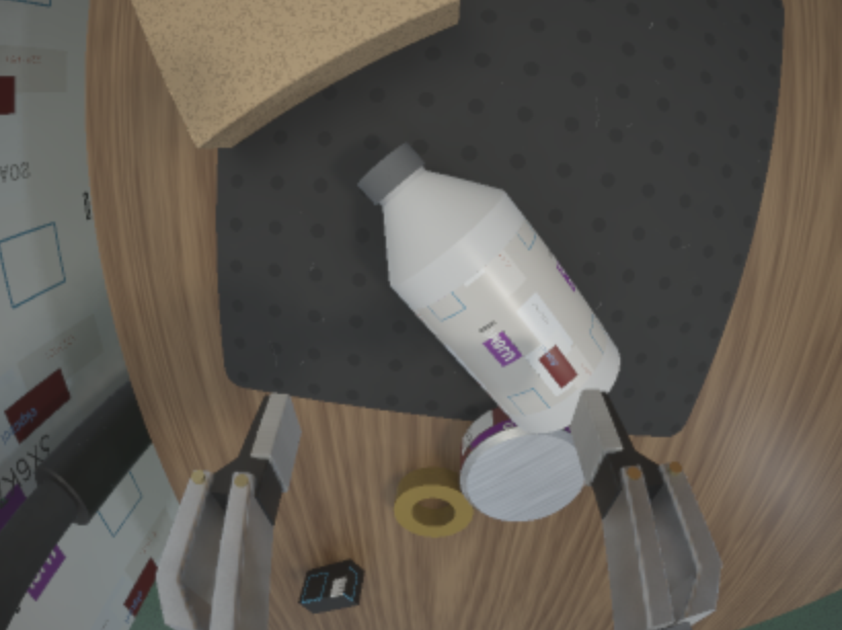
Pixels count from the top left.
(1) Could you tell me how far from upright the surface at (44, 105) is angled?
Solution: 0°
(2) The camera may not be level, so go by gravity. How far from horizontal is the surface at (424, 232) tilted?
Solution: 37°
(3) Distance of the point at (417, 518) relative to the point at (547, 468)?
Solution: 11.0 cm
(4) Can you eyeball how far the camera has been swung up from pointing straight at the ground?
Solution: 22°
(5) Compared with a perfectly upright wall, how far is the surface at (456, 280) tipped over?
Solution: 84°
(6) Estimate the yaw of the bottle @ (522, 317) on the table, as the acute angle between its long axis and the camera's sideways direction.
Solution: 49°
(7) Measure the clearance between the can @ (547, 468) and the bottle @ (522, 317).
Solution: 1.1 cm
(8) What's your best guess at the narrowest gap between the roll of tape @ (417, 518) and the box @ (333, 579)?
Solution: 8.9 cm
